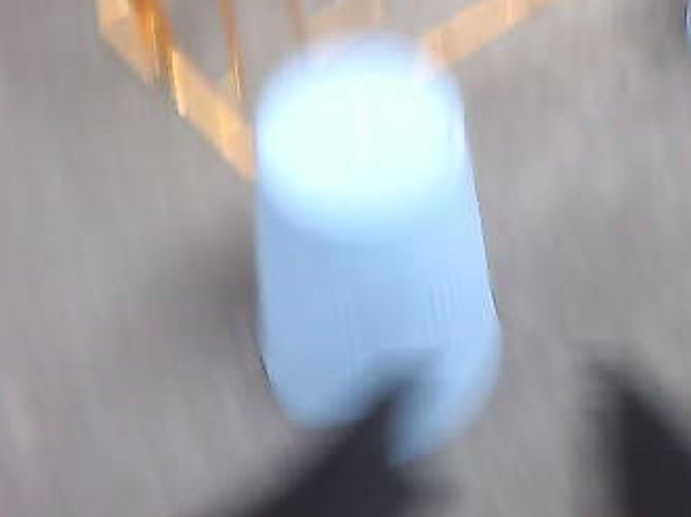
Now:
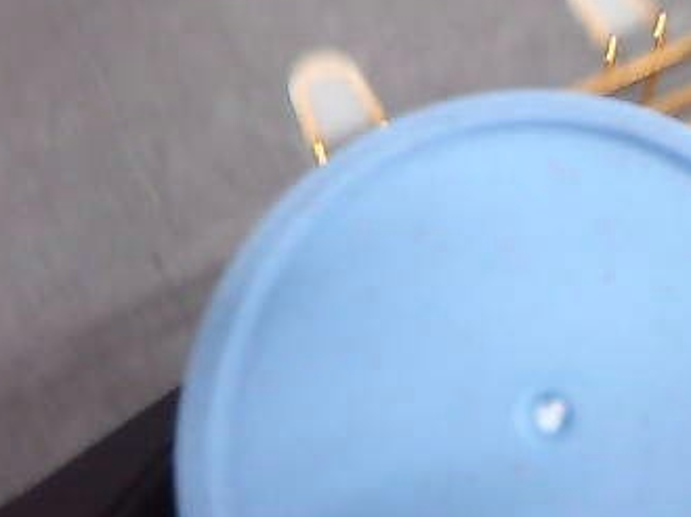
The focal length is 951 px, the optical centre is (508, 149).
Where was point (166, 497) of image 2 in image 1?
on the gripper
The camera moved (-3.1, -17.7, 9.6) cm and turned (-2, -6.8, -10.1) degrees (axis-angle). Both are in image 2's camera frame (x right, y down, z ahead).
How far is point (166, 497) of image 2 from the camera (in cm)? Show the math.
Same point in image 1: it moves with the camera, so can't triangulate
Estimated depth: about 8.5 cm
